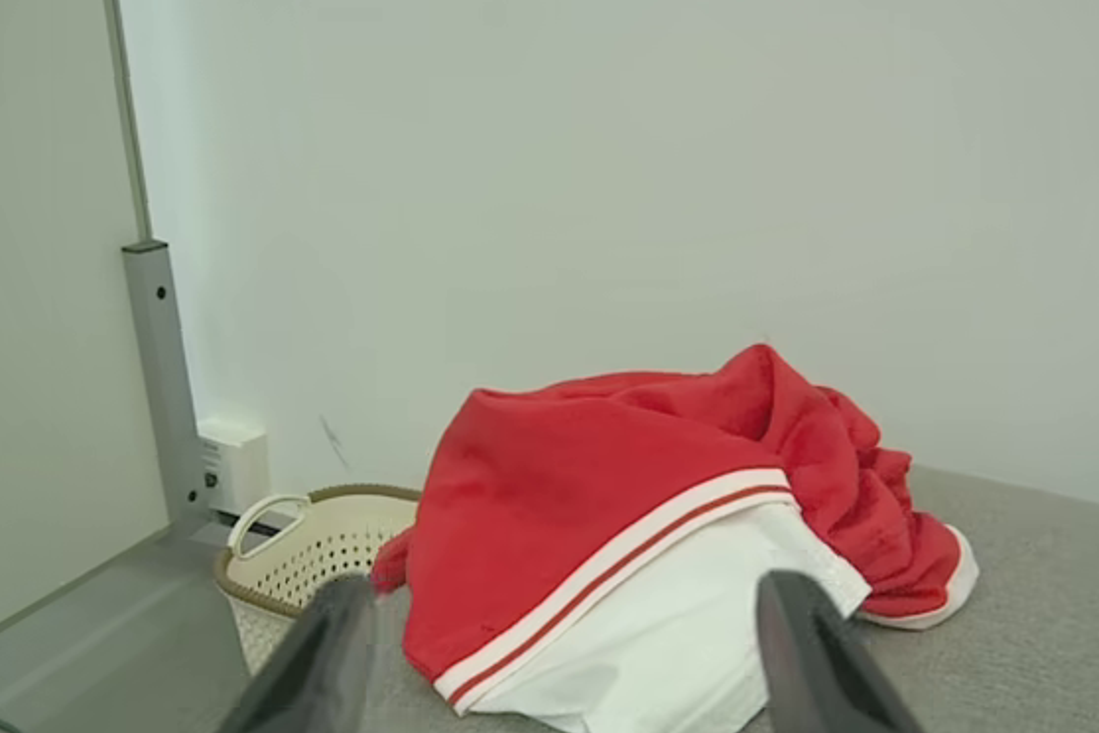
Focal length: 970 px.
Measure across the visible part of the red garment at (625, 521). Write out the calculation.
True size ≈ 25.3 cm
Endpoints: (374, 567), (907, 470)
Size in pixels = √((907 − 374)² + (567 − 470)²) = 542 px
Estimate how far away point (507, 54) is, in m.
0.76
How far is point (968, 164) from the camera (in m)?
0.63
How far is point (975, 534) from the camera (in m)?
0.45
